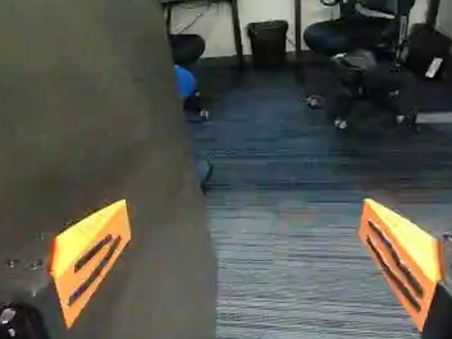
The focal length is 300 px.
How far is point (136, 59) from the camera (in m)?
0.509
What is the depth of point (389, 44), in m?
1.638
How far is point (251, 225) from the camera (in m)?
1.285
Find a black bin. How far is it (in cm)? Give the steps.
Location: (266, 36)
Opposite edges: (266, 22), (266, 67)
Apparent size = 67 − 22 = 45 px
Actual size ≈ 39.8 cm
Distance from the camera = focal length × actual size / apparent size = 300 × 39.8 / 45 = 265.3 cm
